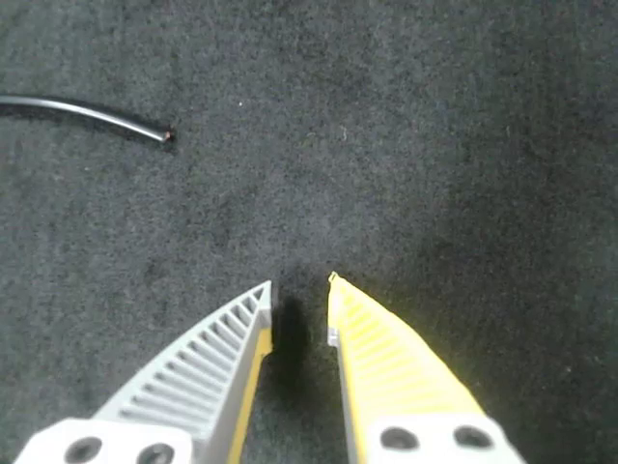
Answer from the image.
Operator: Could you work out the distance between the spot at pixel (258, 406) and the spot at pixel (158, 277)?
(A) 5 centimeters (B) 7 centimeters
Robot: (A) 5 centimeters
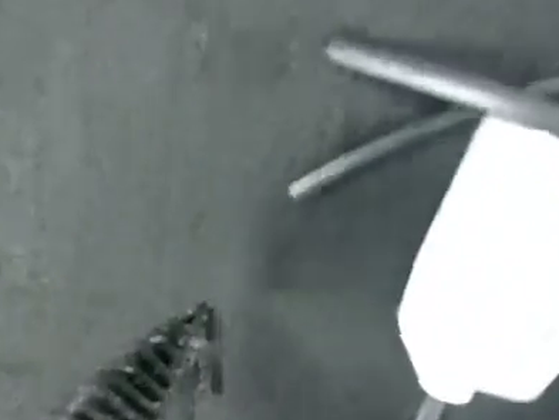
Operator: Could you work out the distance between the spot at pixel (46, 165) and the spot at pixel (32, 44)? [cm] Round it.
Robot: 2 centimeters.
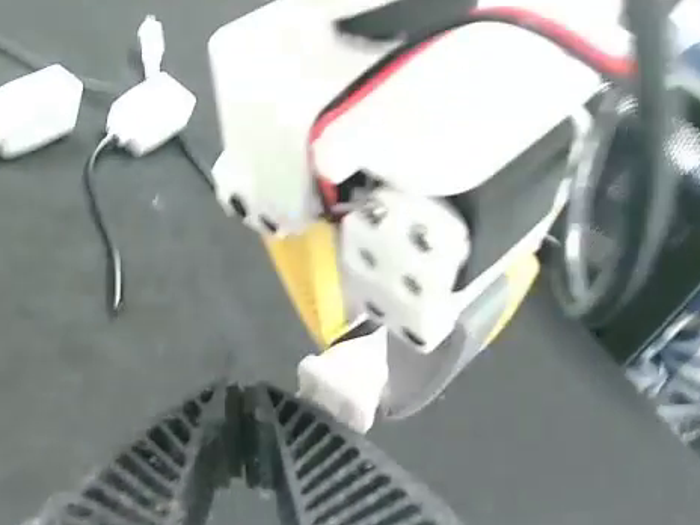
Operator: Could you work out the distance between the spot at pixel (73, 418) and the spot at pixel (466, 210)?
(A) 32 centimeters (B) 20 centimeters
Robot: (B) 20 centimeters
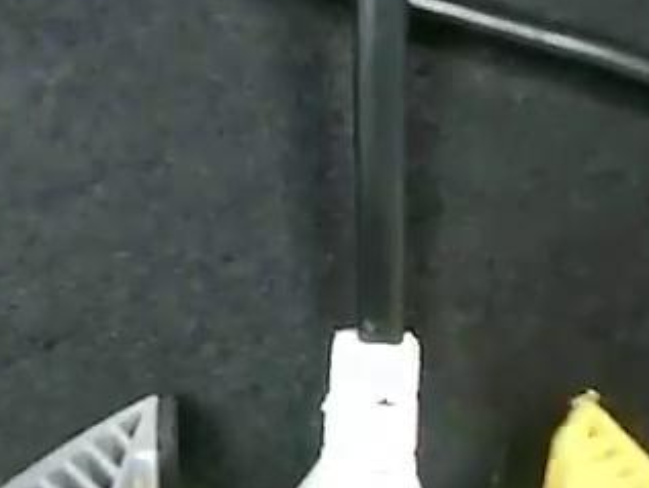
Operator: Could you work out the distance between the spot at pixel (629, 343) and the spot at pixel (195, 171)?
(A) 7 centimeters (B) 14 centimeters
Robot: (A) 7 centimeters
